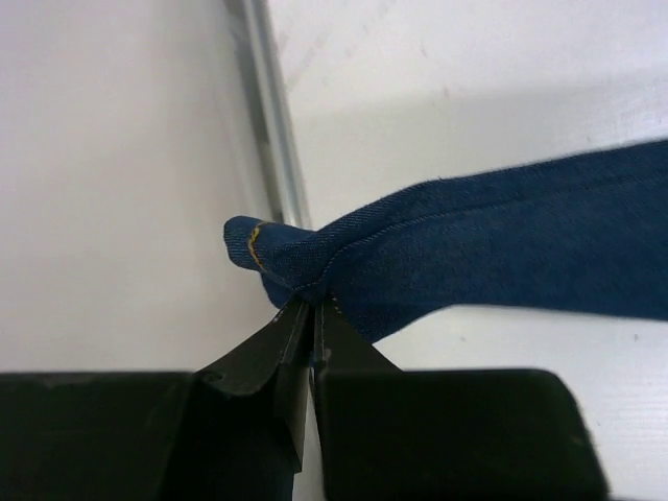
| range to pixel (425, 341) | 307 millimeters. |
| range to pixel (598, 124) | 252 millimeters. |
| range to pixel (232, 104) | 379 millimeters. |
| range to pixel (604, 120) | 250 millimeters. |
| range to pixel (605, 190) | 197 millimeters. |
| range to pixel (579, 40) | 252 millimeters. |
